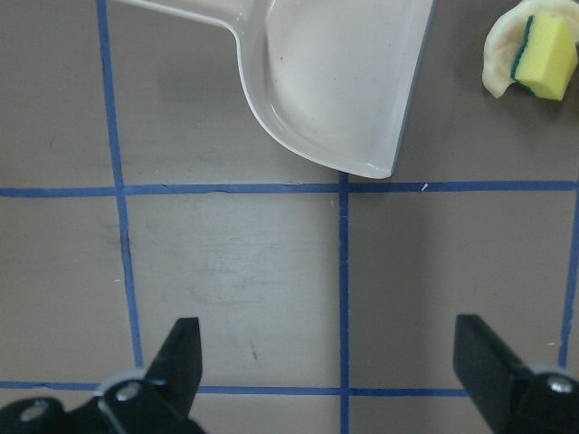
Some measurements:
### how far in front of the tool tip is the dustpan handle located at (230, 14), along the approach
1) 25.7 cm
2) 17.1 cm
1)

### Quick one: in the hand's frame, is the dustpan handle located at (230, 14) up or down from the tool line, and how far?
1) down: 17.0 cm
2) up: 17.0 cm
2)

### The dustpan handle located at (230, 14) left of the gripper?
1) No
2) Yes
2)

